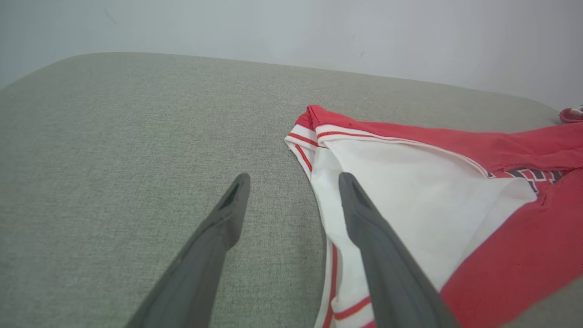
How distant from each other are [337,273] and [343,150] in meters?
0.11

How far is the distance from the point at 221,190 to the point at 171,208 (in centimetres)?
3.7

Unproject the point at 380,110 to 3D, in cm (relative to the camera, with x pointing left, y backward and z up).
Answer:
(-11.4, -29.0, 8.4)

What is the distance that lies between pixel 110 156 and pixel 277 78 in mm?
235

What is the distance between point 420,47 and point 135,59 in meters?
0.65

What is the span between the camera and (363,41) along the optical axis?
1.816 feet

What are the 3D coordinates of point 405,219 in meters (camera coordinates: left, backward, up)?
(-0.085, -0.168, -0.034)

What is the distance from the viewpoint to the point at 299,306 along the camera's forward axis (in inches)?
5.02

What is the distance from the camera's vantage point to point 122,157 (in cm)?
17.7

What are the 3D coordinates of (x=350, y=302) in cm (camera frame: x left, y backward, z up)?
(-3.2, -12.2, -7.2)

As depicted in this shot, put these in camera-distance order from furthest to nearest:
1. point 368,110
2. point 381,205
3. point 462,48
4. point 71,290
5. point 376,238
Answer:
point 462,48
point 368,110
point 381,205
point 71,290
point 376,238

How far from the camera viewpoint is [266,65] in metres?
0.37

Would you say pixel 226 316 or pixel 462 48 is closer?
pixel 226 316

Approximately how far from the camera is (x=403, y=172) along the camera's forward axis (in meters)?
0.19

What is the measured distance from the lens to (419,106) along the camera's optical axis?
0.32 metres

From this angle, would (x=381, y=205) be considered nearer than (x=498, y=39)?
Yes

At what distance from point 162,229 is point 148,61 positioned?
1.023ft

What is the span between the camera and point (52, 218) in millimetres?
137

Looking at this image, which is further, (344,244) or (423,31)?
(423,31)

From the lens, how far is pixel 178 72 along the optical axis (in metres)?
0.30

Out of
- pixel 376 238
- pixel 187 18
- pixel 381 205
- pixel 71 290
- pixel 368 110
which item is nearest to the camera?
pixel 376 238

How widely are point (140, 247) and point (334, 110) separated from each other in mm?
234

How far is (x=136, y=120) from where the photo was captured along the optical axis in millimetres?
211
